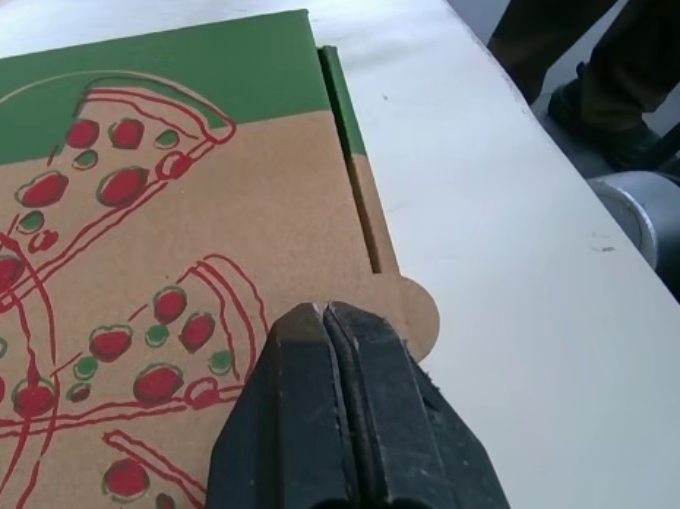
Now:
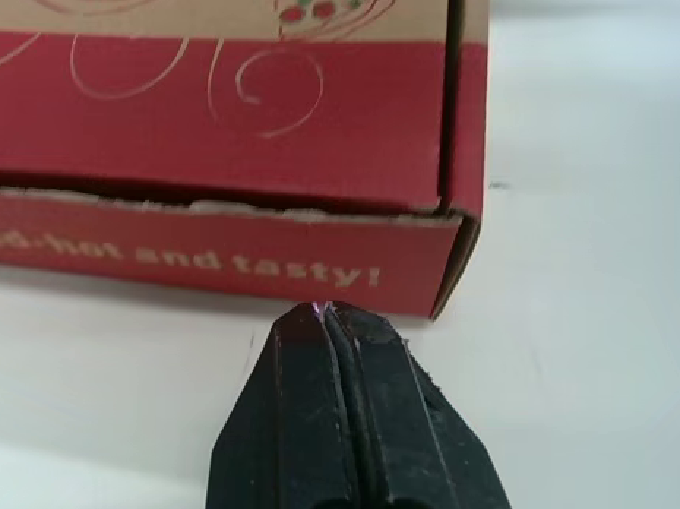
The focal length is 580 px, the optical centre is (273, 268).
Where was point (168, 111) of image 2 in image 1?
out of view
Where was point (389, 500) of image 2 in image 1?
on the gripper
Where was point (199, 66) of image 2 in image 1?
out of view
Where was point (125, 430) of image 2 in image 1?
out of view
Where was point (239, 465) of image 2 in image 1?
on the gripper
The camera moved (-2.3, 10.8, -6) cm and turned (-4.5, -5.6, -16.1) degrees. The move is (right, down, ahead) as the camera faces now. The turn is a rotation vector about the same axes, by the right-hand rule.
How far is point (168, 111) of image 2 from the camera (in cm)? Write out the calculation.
In image 1: out of view, so can't triangulate
Estimated depth ≈ 13.0 cm
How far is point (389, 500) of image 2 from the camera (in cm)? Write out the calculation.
In image 1: it moves with the camera, so can't triangulate
Estimated depth ≈ 5.7 cm
